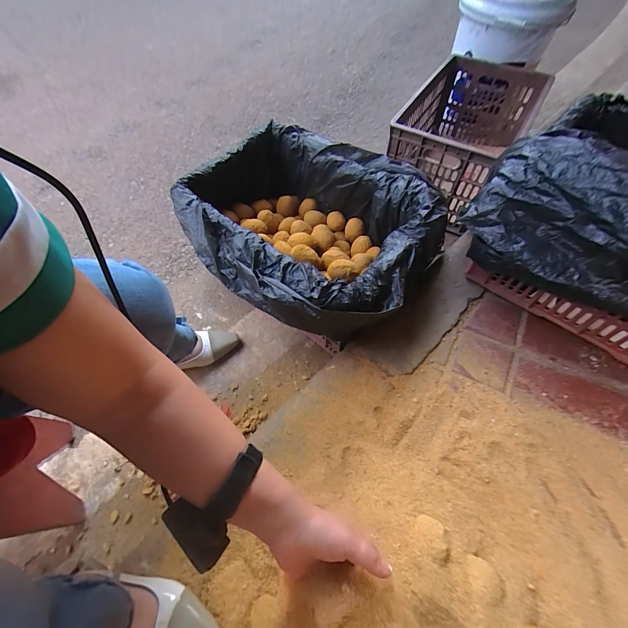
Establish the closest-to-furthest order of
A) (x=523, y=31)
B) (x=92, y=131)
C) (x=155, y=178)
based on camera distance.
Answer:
(x=523, y=31) < (x=155, y=178) < (x=92, y=131)

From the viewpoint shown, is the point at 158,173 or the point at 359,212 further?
the point at 158,173

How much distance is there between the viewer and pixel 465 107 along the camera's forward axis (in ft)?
3.272

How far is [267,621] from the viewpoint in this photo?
37.1cm

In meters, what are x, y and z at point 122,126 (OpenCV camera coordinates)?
(-0.772, -0.757, 1.222)

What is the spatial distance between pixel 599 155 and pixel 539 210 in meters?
0.085

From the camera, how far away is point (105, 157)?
3.568 feet

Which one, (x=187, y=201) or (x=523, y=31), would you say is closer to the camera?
(x=187, y=201)

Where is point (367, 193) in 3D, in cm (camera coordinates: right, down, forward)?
(11.8, -26.9, 67.3)

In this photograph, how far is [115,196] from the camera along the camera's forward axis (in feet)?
3.284

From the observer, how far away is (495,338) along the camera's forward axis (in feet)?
1.939

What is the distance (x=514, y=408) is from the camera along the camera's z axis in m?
0.515

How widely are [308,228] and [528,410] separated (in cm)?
56.6

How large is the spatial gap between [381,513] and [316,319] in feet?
0.969

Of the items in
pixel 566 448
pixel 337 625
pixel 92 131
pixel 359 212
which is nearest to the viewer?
pixel 337 625

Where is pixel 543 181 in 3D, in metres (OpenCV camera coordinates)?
(0.329, -0.190, 0.435)

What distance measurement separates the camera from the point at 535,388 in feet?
1.744

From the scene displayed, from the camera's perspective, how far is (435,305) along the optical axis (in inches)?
24.76

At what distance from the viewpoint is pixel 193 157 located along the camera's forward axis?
115.3 cm

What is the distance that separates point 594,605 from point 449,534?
0.180 meters

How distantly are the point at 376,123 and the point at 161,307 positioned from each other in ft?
3.917

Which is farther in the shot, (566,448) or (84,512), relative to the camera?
(84,512)

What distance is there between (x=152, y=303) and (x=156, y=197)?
88.0 cm
